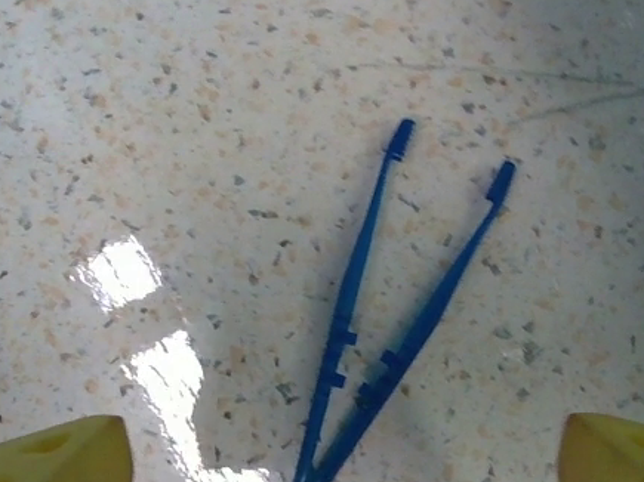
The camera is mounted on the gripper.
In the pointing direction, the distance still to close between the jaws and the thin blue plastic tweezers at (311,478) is 28mm.
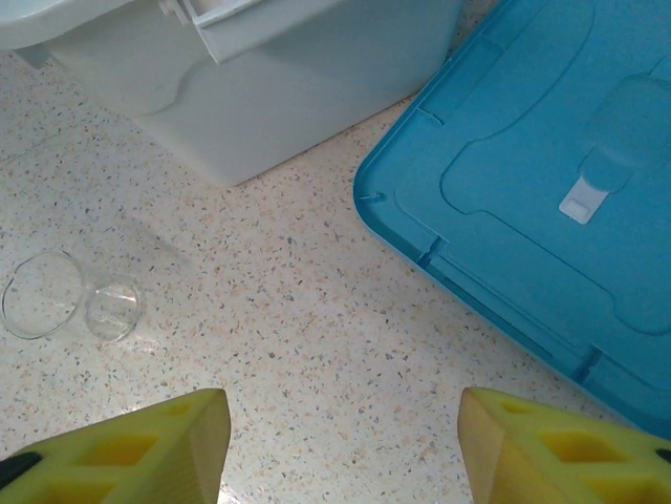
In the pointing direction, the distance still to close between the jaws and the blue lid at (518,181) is 185mm.
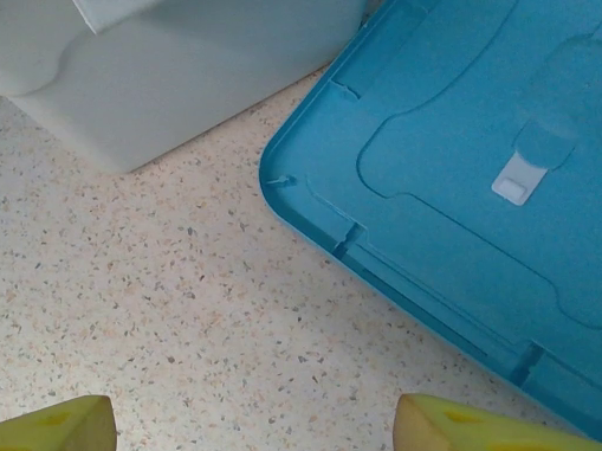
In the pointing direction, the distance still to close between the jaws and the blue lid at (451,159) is 186mm.
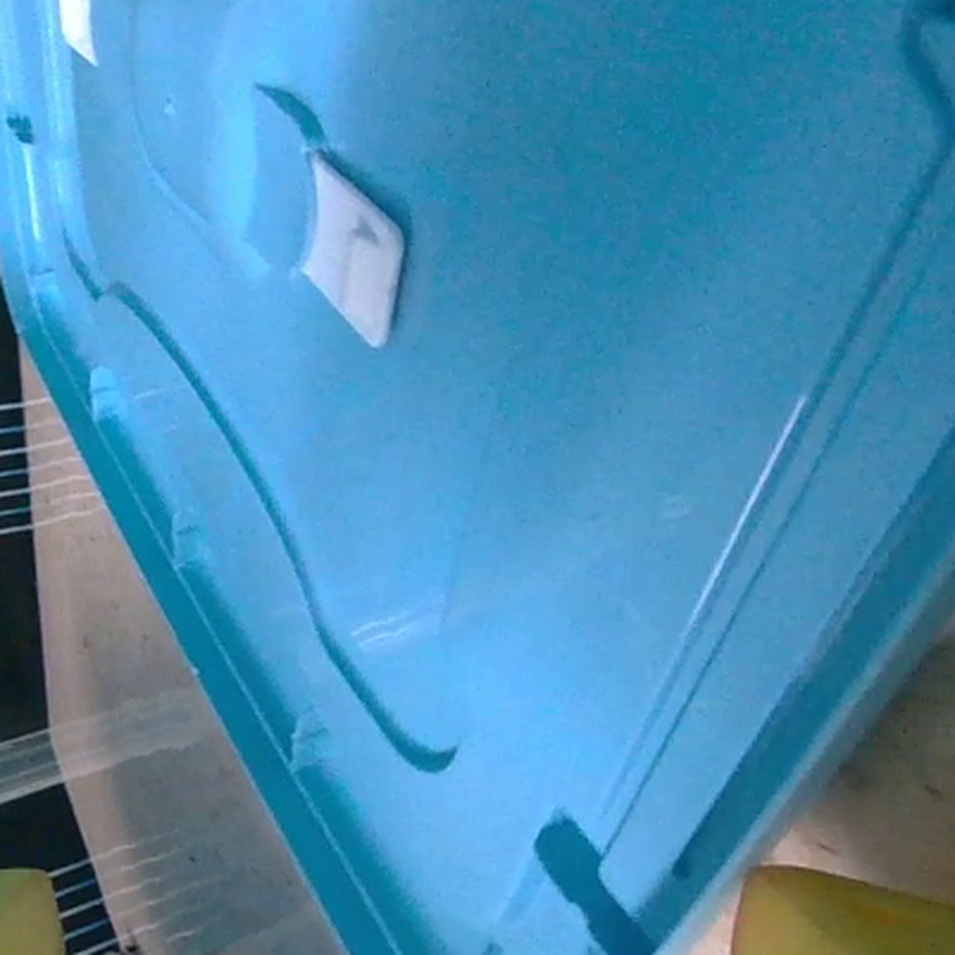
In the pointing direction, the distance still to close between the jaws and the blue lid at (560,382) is 43mm.
